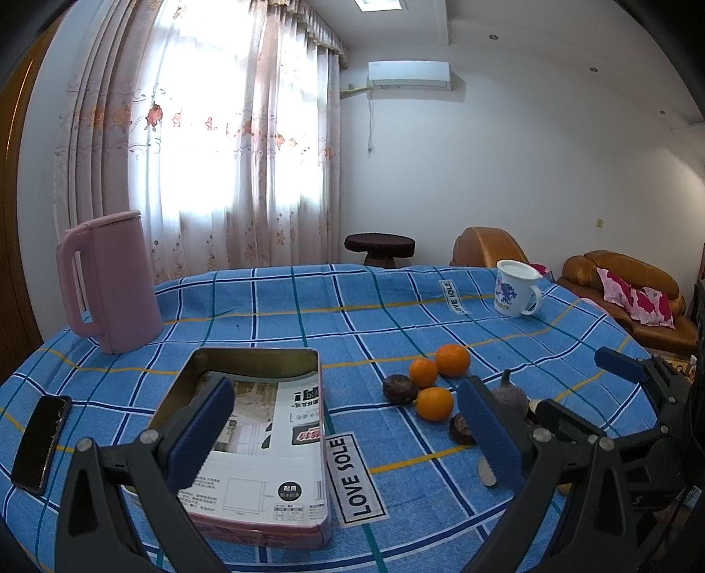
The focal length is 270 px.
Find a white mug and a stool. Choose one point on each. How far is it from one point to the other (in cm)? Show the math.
White mug: at (515, 287), depth ≈ 45.2 cm
Stool: at (380, 247), depth ≈ 213.9 cm
Difference in the image plane ≈ 41.2 cm
Depth difference = 213.9 − 45.2 = 168.7 cm
Distance = √(difference in the image plane² + depth difference²) = √(41.2² + 168.7²) = 173.7 cm
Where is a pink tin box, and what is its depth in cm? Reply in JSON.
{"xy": [258, 490], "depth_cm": 16.8}
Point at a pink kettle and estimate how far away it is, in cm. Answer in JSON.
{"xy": [121, 297], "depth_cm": 30.8}
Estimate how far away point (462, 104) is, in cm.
189.5
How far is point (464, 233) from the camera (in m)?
1.760
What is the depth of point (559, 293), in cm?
46.6
